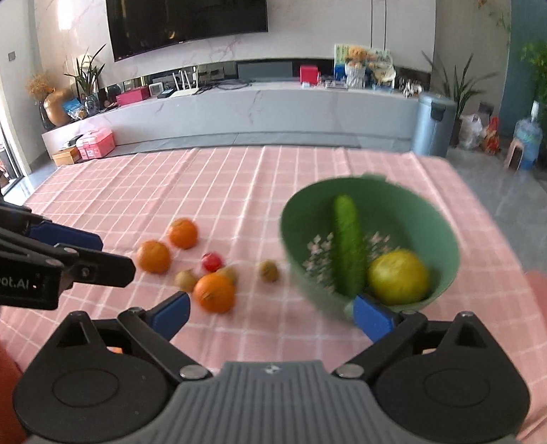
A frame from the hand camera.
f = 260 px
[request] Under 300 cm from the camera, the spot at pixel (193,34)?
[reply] yes
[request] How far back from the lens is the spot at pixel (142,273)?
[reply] approximately 32 cm
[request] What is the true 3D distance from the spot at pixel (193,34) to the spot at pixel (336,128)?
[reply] approximately 116 cm
